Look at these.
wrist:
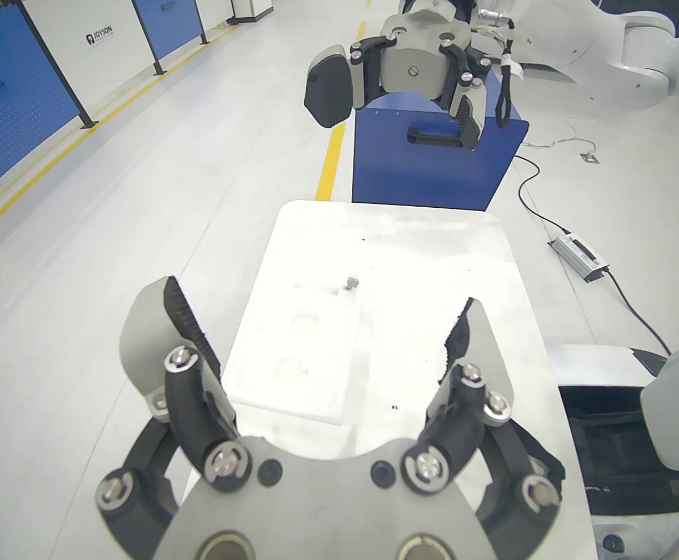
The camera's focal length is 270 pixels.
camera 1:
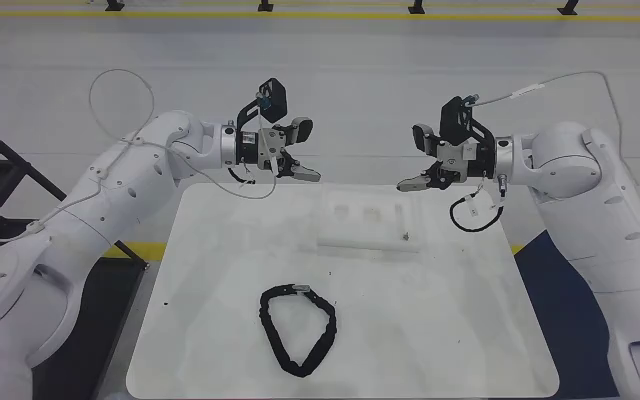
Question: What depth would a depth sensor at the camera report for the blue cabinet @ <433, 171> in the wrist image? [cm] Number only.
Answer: 73.6

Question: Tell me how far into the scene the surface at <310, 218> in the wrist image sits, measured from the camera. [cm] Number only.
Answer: 72.6

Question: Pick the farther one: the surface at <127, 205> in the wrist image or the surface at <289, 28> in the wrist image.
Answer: surface at <289, 28> in the wrist image

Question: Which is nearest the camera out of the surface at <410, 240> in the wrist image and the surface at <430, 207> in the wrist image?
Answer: surface at <410, 240> in the wrist image

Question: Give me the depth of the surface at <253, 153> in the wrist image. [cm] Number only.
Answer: 206.0

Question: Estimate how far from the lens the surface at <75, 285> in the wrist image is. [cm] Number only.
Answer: 132.7

